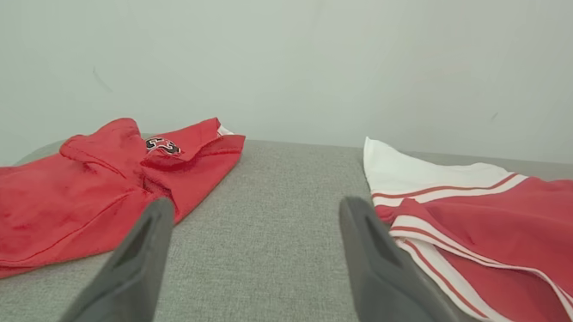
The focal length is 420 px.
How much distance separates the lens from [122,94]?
0.622 m

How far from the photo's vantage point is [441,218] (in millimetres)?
310

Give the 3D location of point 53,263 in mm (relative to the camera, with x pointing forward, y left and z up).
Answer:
(266, 155, -69)

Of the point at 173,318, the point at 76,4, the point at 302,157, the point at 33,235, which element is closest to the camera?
the point at 173,318

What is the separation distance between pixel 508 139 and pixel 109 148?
1.817 feet

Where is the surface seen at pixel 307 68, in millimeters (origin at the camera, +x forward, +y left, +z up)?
(598, -28, 130)

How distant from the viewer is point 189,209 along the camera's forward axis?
1.065ft

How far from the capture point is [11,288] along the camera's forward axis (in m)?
0.252

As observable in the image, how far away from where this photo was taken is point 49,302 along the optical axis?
243mm

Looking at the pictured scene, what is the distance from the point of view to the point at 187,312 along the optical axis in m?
0.241

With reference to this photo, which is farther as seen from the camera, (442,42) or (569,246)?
(442,42)

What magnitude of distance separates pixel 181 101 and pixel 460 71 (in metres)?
0.397

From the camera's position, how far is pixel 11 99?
629 millimetres

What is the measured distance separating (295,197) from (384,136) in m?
0.321

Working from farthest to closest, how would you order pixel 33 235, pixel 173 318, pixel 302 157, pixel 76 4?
pixel 76 4, pixel 302 157, pixel 33 235, pixel 173 318

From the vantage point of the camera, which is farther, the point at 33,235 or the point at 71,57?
the point at 71,57

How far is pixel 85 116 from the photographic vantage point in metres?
0.638

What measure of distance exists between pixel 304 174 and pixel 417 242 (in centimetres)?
13.5

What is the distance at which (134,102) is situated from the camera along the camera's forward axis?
626 millimetres

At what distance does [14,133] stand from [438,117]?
2.190 feet

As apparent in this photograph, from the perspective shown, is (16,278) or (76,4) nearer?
(16,278)

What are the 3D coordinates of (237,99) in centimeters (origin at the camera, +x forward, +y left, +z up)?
(61.9, 7.3, 9.1)

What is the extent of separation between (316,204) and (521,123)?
1.407 ft
